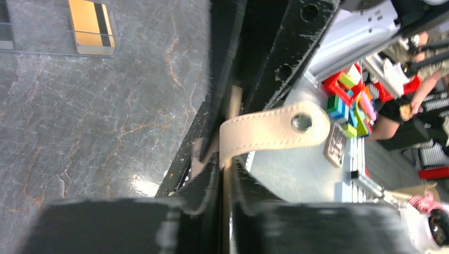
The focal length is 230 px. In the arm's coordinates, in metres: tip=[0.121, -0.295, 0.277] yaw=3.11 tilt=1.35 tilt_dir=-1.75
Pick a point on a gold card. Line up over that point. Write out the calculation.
Gold card: at (92, 26)
Going straight down, the gripper lands at: (225, 156)
Gap right in the image ≈ -0.116 m
Gap up in the image ≈ 0.264 m
Image right, in the arm's axes = (cos(yaw), sin(yaw)) = (cos(3.11), sin(3.11)) = (-1.000, 0.032)
Image up, in the arm's axes = (-sin(yaw), cos(yaw)) = (-0.032, -1.000)
Move = gap right × image right + gap up × image up = -0.116 × (-1.000, 0.032) + 0.264 × (-0.032, -1.000) = (0.108, -0.268) m
New position = tip + move = (0.121, -0.295) + (0.108, -0.268) = (0.229, -0.563) m
Length of the move = √(0.108² + (-0.268)²) = 0.289 m
Lined up before the move (within 0.02 m)? 0.289 ≥ 0.02, so no
